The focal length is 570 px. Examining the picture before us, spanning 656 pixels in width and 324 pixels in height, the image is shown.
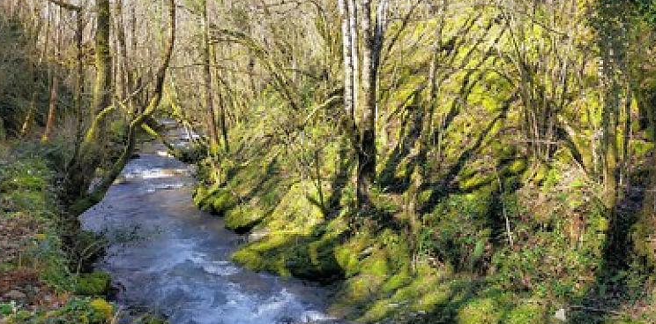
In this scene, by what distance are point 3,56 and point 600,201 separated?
22.3 meters

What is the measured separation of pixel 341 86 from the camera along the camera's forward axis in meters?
14.6

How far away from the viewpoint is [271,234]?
13.2 metres

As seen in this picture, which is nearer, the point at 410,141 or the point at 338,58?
the point at 410,141

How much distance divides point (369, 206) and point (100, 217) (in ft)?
27.7

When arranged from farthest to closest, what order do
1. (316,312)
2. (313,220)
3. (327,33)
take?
1. (327,33)
2. (313,220)
3. (316,312)

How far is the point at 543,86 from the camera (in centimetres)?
1007

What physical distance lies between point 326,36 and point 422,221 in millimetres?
6998

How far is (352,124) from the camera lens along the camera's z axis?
38.4 ft

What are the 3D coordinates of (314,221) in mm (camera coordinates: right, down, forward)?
(-302, 1307, 12597)

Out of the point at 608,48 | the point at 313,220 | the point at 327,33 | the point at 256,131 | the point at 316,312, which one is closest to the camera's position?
the point at 608,48

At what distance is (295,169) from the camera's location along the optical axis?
15.2 m

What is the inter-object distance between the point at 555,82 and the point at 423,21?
7.65 metres

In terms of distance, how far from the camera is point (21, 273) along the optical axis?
24.2ft

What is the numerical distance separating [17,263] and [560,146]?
8684 mm

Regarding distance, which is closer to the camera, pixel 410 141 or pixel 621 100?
pixel 621 100

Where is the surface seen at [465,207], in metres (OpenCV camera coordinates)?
(2.44, 0.81, 10.06)

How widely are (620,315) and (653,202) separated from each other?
1.65 metres

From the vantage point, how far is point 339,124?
14.8 metres

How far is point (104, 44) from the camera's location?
10.5 meters

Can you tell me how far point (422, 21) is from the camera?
17.2m

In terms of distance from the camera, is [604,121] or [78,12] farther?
[78,12]

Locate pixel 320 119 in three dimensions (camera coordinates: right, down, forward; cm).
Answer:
(-21, -117, 1571)
